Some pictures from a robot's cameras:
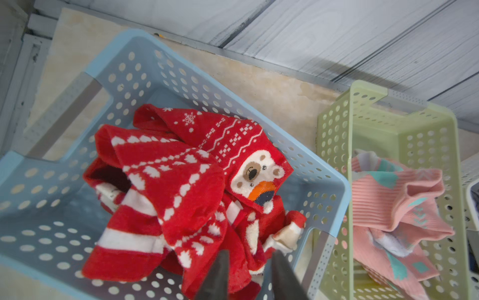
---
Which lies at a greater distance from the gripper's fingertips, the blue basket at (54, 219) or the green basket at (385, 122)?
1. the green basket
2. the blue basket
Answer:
1
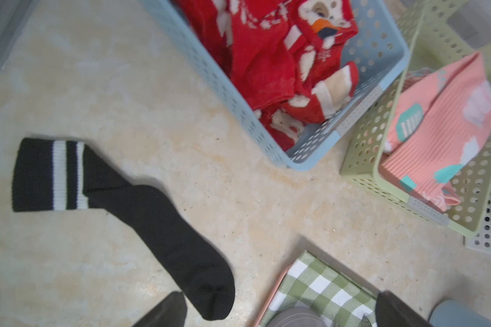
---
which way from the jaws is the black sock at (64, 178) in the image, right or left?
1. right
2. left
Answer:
2
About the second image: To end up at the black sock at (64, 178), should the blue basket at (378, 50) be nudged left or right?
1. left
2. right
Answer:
1
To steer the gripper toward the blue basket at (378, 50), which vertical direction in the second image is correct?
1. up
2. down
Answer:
1
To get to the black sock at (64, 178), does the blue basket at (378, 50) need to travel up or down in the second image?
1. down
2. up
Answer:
1
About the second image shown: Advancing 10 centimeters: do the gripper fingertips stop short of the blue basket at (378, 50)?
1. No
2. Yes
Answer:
2
